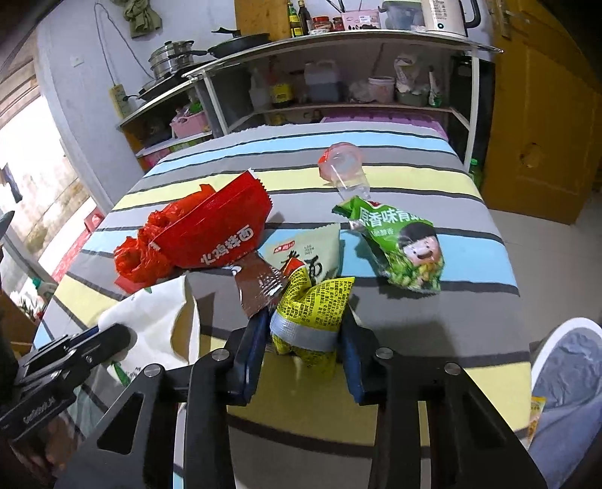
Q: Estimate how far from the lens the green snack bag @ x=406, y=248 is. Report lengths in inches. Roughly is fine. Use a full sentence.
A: Measured from the camera, the green snack bag @ x=406, y=248 is 5 inches away.
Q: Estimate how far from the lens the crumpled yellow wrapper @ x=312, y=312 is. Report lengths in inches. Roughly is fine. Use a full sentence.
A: Measured from the camera, the crumpled yellow wrapper @ x=312, y=312 is 4 inches away.
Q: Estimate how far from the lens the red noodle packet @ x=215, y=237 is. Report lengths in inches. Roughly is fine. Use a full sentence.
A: Measured from the camera, the red noodle packet @ x=215, y=237 is 6 inches away.
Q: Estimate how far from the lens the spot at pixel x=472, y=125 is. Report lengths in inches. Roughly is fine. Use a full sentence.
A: Measured from the camera, the spot at pixel x=472, y=125 is 21 inches away.
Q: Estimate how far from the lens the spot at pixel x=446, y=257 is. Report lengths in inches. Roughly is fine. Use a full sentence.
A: Measured from the camera, the spot at pixel x=446, y=257 is 6 inches away.
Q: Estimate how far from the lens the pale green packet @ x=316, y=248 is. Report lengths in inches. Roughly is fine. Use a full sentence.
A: Measured from the camera, the pale green packet @ x=316, y=248 is 6 inches away.
